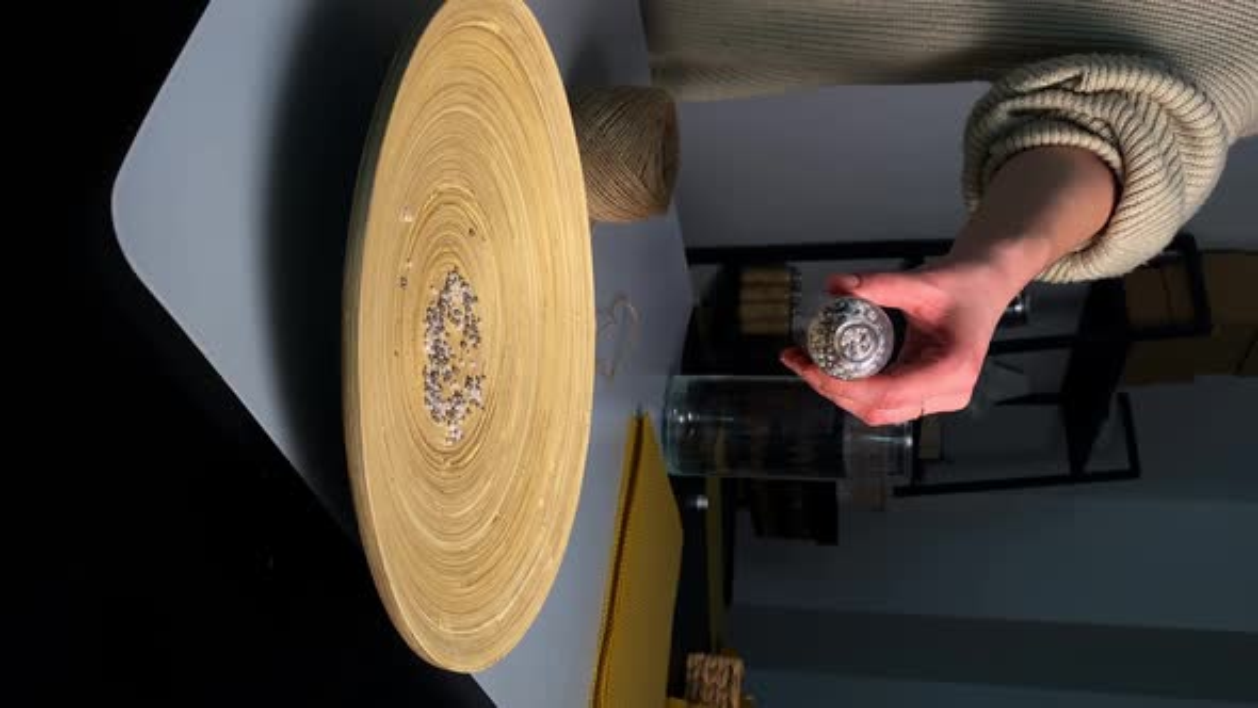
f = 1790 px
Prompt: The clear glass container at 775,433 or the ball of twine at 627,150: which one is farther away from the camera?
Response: The clear glass container, it's more distant.

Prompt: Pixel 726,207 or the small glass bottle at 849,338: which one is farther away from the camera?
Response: Pixel 726,207, it's more distant.

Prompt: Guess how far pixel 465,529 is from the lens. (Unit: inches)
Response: The depth is 34.8 inches.

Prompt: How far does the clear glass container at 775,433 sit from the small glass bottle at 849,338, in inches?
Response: I'd say 31.3 inches.

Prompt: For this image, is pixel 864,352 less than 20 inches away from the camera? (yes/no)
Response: No

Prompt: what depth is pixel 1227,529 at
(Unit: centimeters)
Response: Roughly 227.7 centimeters.

